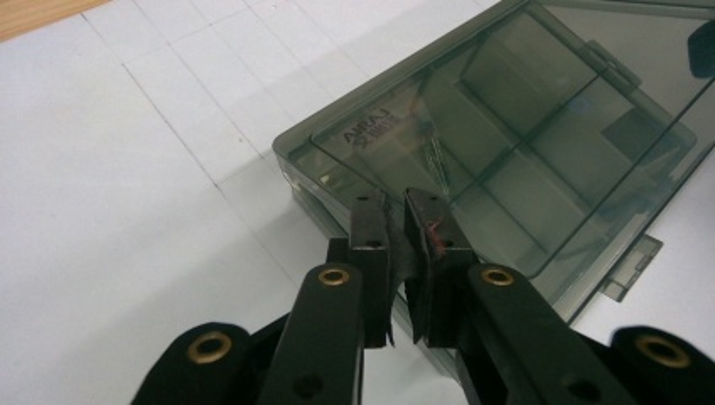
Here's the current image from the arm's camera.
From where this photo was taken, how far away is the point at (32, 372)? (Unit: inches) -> Around 6.3 in
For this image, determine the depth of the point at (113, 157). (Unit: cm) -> Around 20.0 cm
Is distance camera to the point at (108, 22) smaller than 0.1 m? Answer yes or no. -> No
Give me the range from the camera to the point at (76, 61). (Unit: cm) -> Around 21.9 cm
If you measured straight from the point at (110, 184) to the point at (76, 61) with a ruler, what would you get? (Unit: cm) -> Around 8.8 cm
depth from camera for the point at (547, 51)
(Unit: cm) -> Around 22.1 cm
